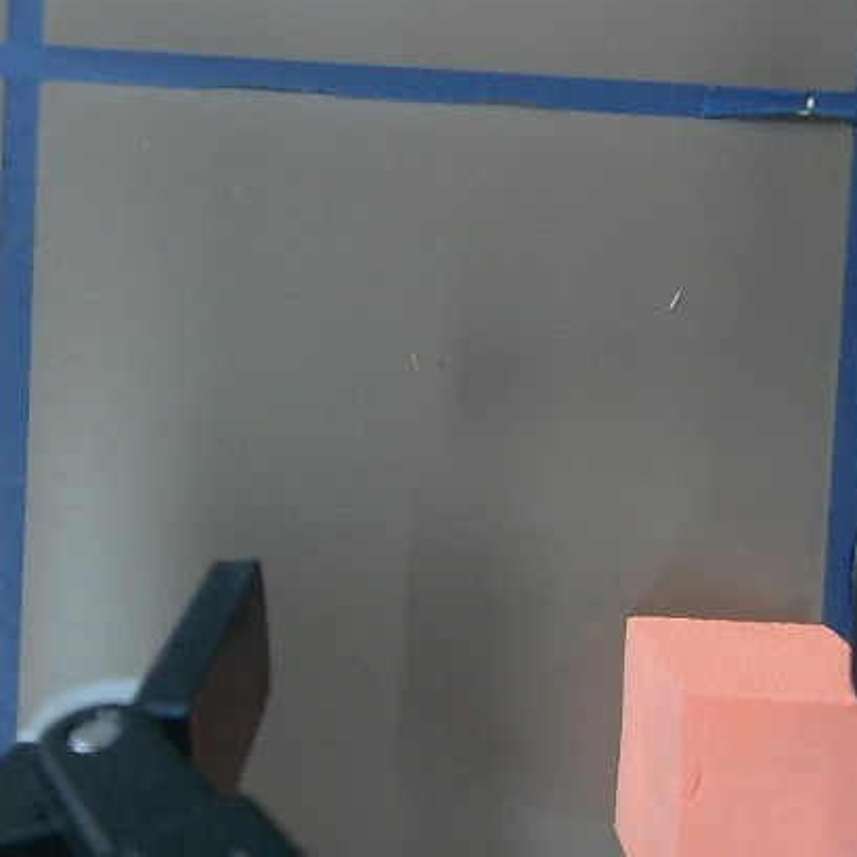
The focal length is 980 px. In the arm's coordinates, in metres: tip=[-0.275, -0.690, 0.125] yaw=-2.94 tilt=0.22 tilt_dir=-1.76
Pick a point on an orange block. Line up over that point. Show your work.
Orange block: pixel (755, 757)
Spot straight below the gripper: (500, 484)
Gap right in the picture ≈ 0.054 m
Gap up in the picture ≈ -0.056 m
Picture right, in the arm's axes = (cos(yaw), sin(yaw)) = (cos(-2.94), sin(-2.94)) = (-0.980, -0.200)
Picture up, in the arm's axes = (-sin(yaw), cos(yaw)) = (0.200, -0.980)
Move = gap right * picture right + gap up * picture up = 0.054 * (-0.980, -0.200) + (-0.056) * (0.200, -0.980) = (-0.064, 0.044) m
New position = tip + move = (-0.275, -0.690) + (-0.064, 0.044) = (-0.339, -0.646) m
Distance to move = sqrt((-0.064)^2 + 0.044^2) = 0.078 m
Lined up already (within 0.02 m)? 0.078 >= 0.02, so no
